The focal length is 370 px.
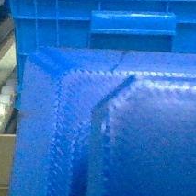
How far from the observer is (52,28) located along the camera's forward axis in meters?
0.467

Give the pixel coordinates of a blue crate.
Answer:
(127, 12)

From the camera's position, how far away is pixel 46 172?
6.7 cm

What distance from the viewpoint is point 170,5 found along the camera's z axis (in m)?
0.453

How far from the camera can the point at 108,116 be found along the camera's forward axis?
0.067 m

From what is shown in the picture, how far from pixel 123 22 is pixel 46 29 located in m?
0.097

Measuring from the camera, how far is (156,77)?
2.75 inches

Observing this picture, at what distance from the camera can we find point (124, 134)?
2.60 inches

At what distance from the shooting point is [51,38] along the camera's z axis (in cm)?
47.4

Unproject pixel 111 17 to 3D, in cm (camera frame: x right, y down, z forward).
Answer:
(1.7, -9.7, 44.6)

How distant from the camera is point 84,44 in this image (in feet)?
1.562

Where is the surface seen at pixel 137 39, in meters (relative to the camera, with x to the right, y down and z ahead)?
(0.051, -0.075, 0.472)
